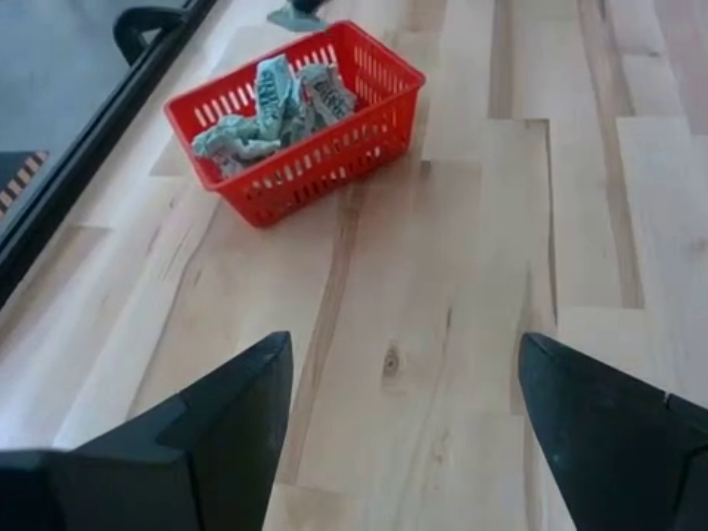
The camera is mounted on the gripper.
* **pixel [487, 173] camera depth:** 0.317 metres
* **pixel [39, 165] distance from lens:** 1.923 metres
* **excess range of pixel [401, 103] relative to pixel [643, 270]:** 0.048 metres
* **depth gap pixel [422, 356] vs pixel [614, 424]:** 0.178 metres
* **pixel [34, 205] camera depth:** 0.367 metres
